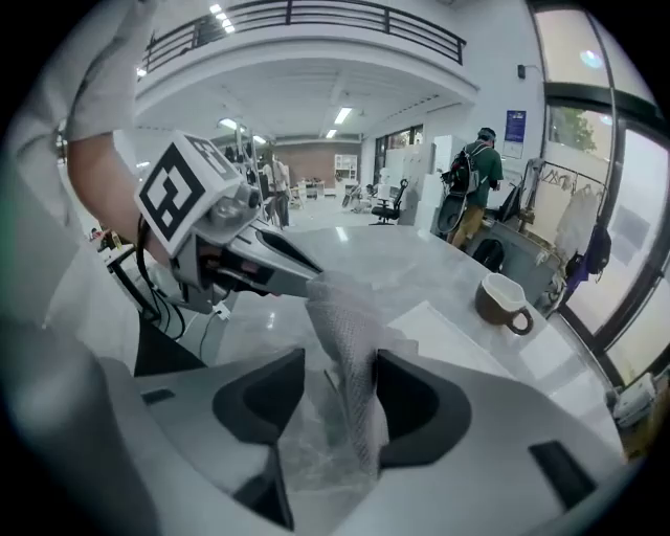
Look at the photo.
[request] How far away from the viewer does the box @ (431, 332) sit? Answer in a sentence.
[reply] The box @ (431, 332) sits 0.154 m from the camera.
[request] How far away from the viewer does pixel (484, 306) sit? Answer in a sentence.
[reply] Pixel (484, 306) sits 0.234 m from the camera.
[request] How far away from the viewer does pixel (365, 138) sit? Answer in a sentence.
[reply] Pixel (365, 138) sits 4.733 m from the camera.
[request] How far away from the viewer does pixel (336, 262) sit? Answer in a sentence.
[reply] Pixel (336, 262) sits 0.406 m from the camera.
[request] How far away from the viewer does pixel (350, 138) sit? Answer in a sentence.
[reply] Pixel (350, 138) sits 4.818 m from the camera.
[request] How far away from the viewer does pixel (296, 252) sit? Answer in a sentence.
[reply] Pixel (296, 252) sits 0.171 m from the camera.
